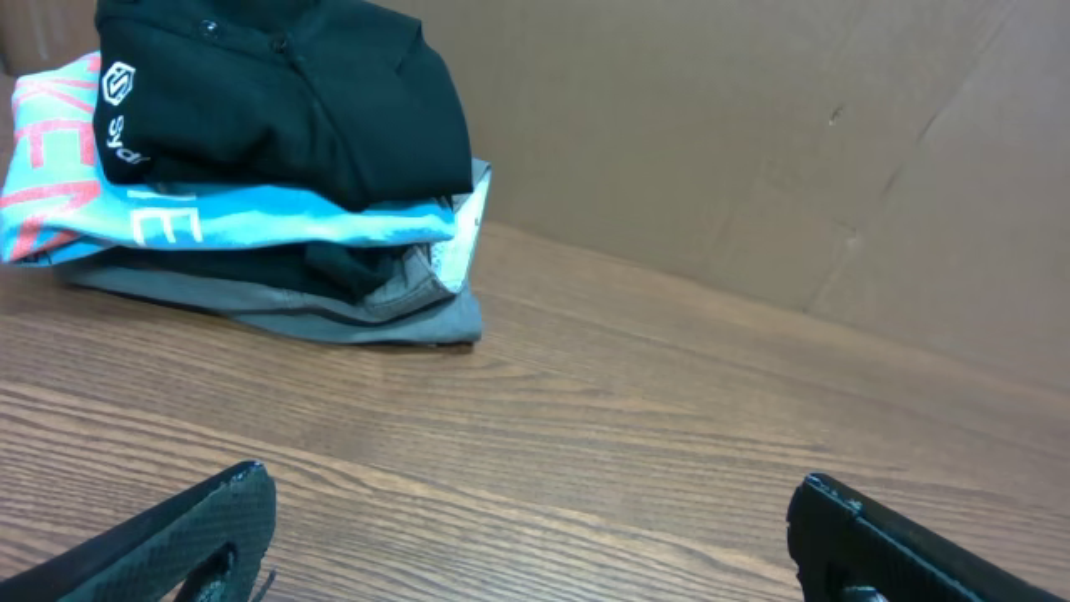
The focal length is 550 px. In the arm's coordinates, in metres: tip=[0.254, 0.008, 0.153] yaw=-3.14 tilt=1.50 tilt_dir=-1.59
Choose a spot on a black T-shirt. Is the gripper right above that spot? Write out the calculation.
Black T-shirt: at (285, 92)
Going straight down, the gripper lands: below the image
Offset right in the image ≈ -0.145 m
Offset up in the image ≈ 0.257 m
Image right, in the arm's axes = (cos(yaw), sin(yaw)) = (cos(-3.14), sin(-3.14)) = (-1.000, -0.002)
Image up, in the arm's axes = (-sin(yaw), cos(yaw)) = (0.002, -1.000)
Move = offset right × image right + offset up × image up = -0.145 × (-1.000, -0.002) + 0.257 × (0.002, -1.000) = (0.146, -0.257) m
Goal = tip + move = (0.254, 0.008) + (0.146, -0.257) = (0.400, -0.249) m
Length of the move = √(0.146² + (-0.257)²) = 0.296 m
Lined up (within 0.02 m)? 0.296 ≥ 0.02, so no
